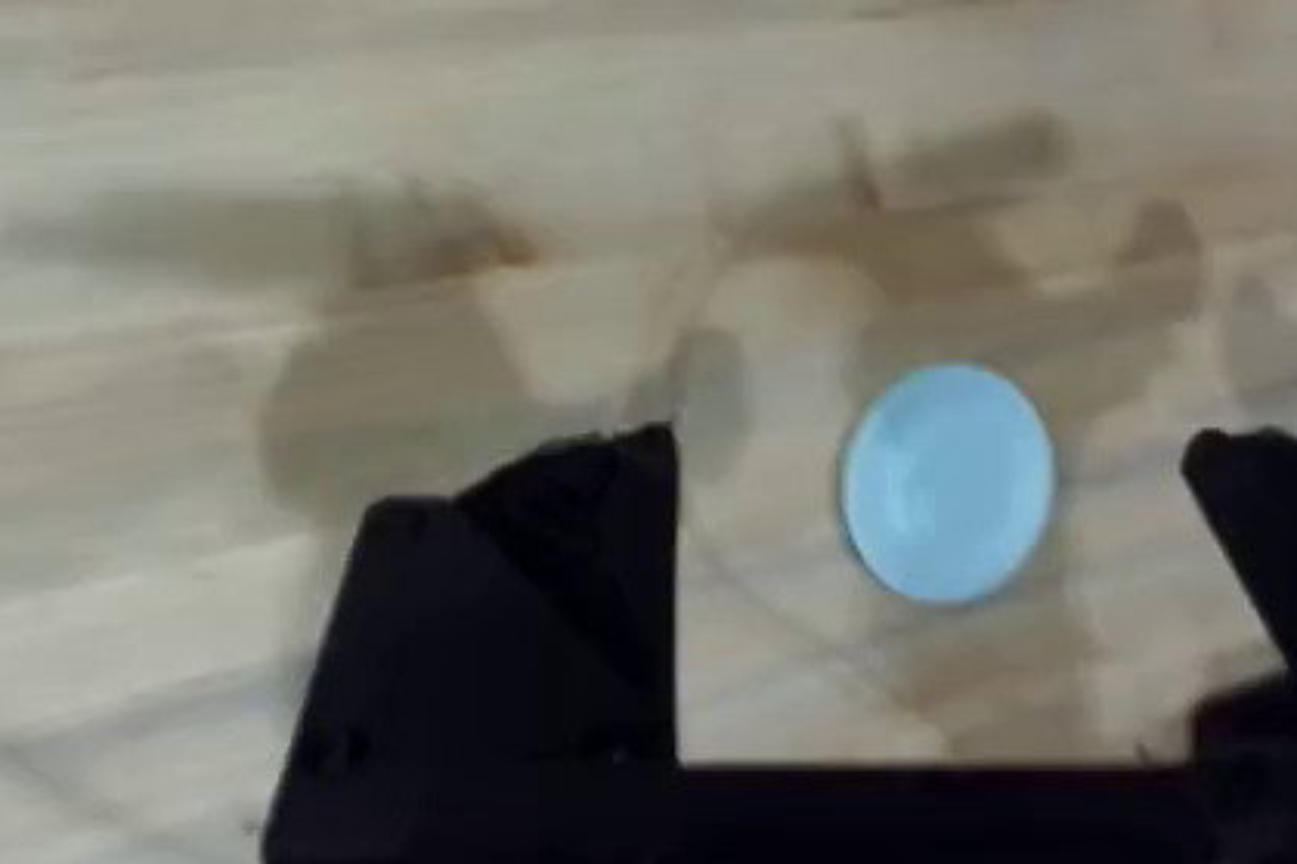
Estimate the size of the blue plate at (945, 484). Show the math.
Physical span ≈ 11.2 cm
Edge pixels: (948, 366), (948, 602)
Span in the image = 602 - 366 = 236 px
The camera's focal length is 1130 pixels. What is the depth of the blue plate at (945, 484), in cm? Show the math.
Depth = focal length · physical span / span in the image = 1130 · 11.2 / 236 = 53.6 cm
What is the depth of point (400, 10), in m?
0.448
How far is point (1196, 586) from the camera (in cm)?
60.3
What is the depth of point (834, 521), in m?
0.523
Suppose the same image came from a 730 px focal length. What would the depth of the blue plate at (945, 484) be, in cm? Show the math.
Depth = focal length · physical span / span in the image = 730 · 11.2 / 236 = 34.6 cm
